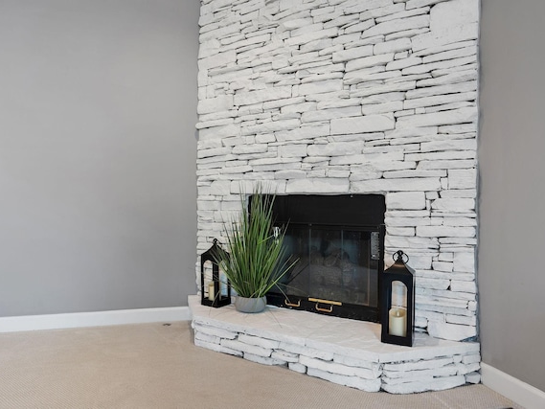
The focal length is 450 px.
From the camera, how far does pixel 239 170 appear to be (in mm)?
3160

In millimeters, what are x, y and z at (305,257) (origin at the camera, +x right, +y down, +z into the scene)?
(214, 346, 2997)

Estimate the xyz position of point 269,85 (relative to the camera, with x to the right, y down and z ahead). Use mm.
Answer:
(-20, -794, 3043)

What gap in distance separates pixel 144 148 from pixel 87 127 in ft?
1.35

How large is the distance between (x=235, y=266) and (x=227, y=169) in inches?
30.2

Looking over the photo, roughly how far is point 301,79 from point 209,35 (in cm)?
91

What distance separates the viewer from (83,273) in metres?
3.18

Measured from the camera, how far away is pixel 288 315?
9.20 ft

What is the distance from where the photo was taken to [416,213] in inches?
97.7

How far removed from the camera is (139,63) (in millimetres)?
3305

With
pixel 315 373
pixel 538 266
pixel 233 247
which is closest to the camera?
pixel 538 266

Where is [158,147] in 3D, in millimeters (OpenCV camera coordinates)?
(-844, -418, 3351)

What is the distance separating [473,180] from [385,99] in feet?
2.18

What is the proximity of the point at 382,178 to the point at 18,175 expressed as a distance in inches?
94.3

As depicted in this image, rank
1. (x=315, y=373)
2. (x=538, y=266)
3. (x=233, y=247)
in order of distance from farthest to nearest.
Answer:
1. (x=233, y=247)
2. (x=315, y=373)
3. (x=538, y=266)

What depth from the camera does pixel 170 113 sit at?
11.1 feet

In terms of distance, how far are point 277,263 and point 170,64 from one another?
5.48 ft

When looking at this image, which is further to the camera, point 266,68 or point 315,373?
point 266,68

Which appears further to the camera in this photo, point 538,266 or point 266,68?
point 266,68

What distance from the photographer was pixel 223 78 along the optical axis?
129 inches

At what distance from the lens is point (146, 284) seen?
3310 millimetres

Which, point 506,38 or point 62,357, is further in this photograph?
point 62,357

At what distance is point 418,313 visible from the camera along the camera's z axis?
2466mm
